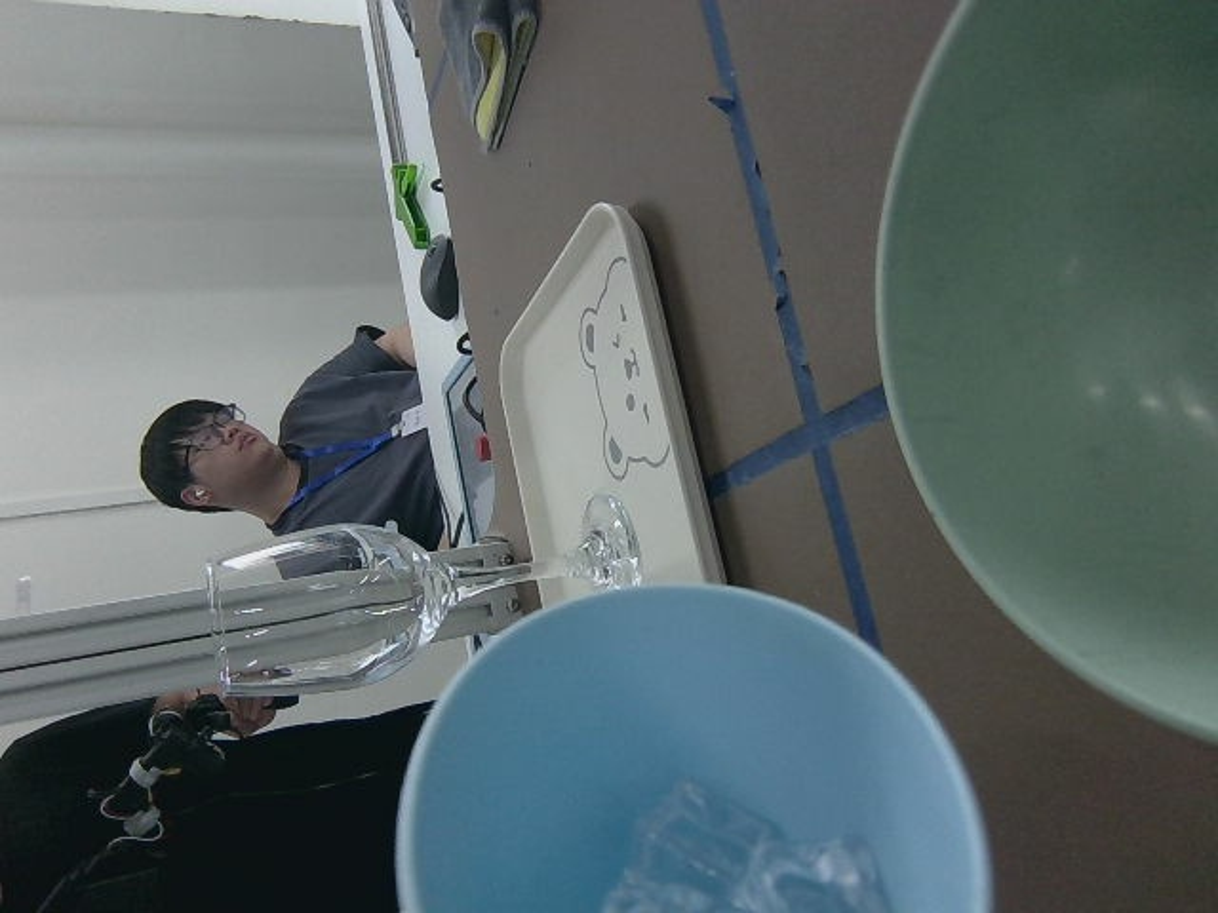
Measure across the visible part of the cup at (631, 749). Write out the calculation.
Real size ≈ 10.2 cm
Edges: (413, 749), (954, 749)
Size in pixels = 954 − 413 = 541 px
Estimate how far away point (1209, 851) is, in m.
0.193
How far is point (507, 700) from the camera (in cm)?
18.8
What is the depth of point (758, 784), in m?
0.196
